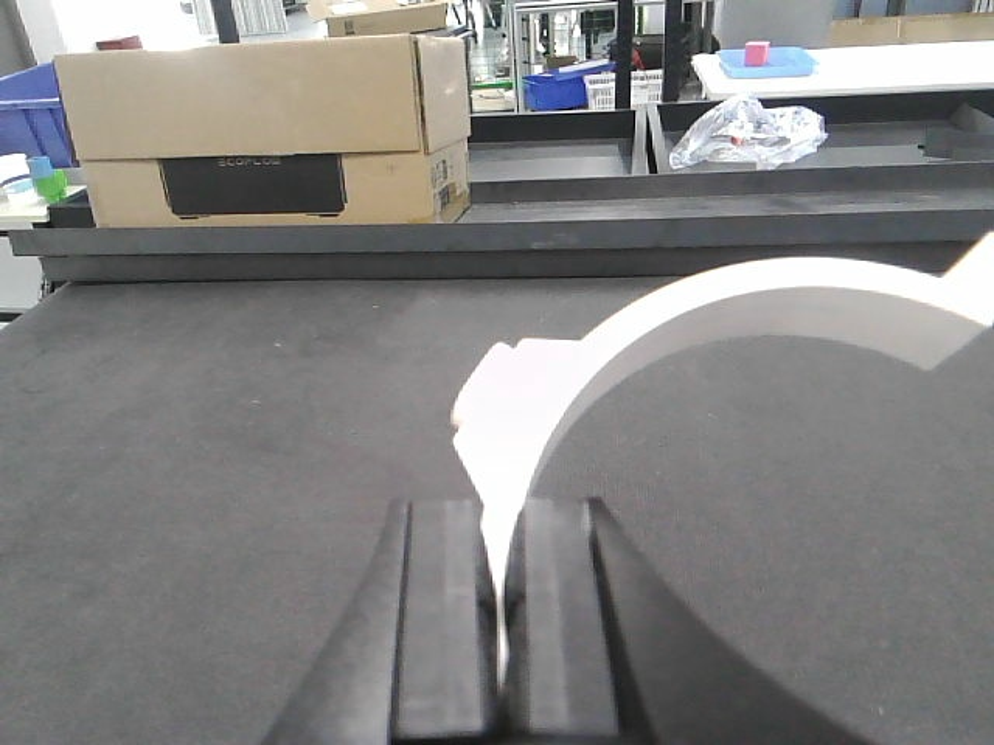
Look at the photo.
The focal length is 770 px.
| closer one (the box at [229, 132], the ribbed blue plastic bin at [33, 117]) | box |
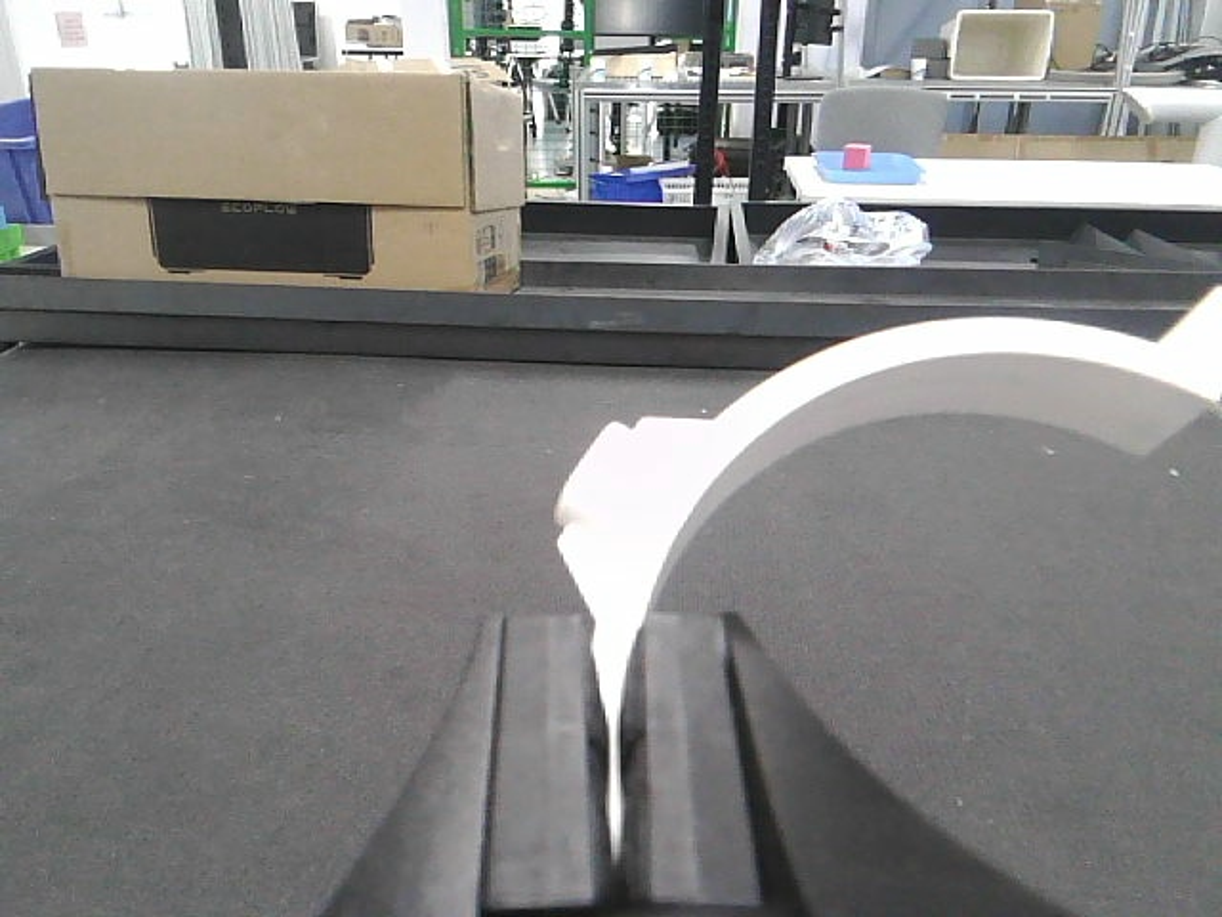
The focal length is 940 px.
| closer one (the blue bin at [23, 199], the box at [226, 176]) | box |
